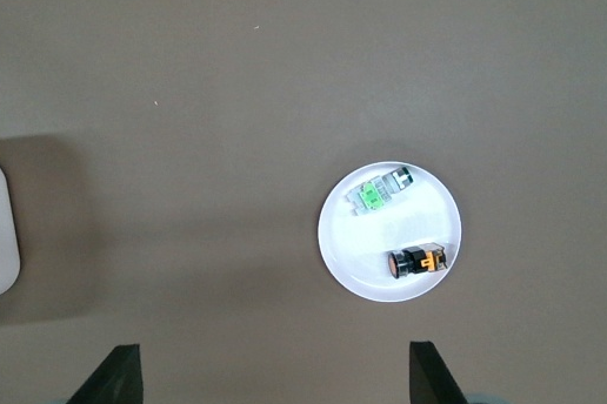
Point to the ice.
I can't see the ice here.
